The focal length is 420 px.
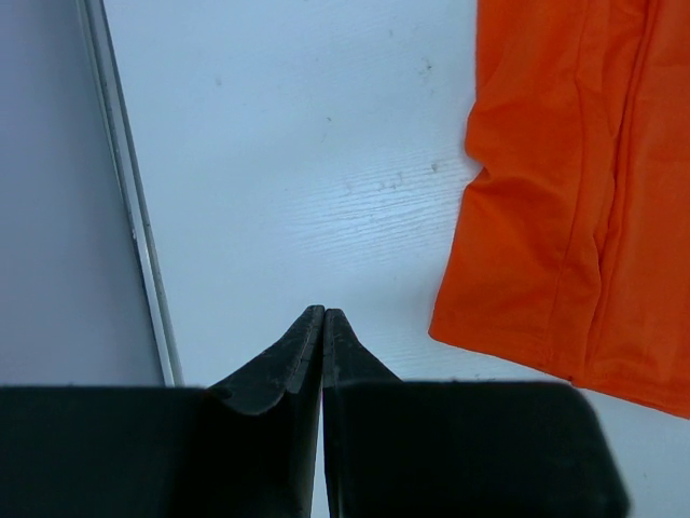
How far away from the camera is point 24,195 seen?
35.5cm

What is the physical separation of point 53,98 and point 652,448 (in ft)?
2.040

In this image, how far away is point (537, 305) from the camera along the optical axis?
1.129ft

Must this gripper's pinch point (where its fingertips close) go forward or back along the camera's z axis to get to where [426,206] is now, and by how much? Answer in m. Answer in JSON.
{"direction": "forward", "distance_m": 0.215}

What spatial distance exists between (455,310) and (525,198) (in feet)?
0.348

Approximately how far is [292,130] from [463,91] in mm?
151

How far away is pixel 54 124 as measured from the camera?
0.399 metres

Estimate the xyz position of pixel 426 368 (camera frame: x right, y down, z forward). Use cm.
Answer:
(7.6, 9.1, 37.3)

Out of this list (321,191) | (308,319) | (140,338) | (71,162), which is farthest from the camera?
(140,338)

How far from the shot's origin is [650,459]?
0.343m

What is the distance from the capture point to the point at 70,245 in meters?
0.390

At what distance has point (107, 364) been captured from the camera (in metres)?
0.405

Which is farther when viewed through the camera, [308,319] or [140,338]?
[140,338]

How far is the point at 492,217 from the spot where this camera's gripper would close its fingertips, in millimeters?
236

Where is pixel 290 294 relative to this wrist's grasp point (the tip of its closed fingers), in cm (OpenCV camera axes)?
(-4.1, 0.9, 24.3)

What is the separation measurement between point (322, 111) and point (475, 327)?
231mm

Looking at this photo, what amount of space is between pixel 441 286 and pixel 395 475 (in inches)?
13.26

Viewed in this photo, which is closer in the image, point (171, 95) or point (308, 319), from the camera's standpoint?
point (308, 319)

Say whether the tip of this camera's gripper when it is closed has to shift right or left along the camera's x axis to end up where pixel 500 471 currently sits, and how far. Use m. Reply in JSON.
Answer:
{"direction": "right", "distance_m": 0.017}

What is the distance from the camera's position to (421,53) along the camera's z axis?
0.357m

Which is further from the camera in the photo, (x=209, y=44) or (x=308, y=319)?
(x=209, y=44)

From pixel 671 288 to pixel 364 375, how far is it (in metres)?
0.349

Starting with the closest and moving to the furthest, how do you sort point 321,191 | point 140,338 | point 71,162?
point 321,191, point 71,162, point 140,338

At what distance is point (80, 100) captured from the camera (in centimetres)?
43.3

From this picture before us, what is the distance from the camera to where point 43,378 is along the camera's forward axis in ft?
1.119

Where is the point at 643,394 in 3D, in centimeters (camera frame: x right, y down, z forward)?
(24.1, 10.3, 33.2)

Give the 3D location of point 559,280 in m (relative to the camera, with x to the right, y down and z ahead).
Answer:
(0.177, 0.012, 0.339)
